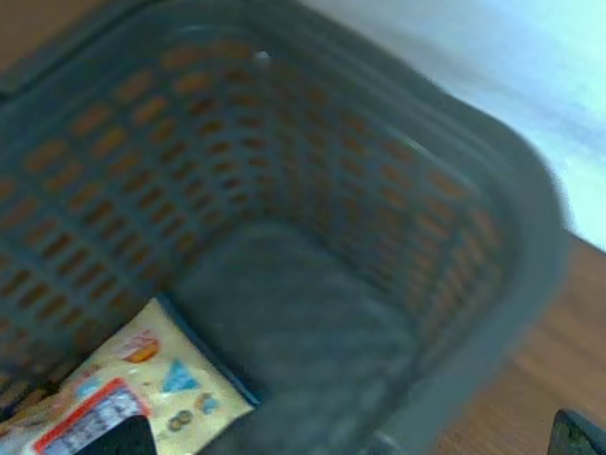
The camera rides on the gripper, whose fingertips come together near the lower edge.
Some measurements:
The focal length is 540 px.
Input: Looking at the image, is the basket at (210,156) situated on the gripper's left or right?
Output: left
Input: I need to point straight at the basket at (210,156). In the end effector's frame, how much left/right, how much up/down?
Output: 0.121 m to the left, 0.052 m down
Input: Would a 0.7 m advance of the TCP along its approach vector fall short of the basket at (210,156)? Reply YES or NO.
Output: NO
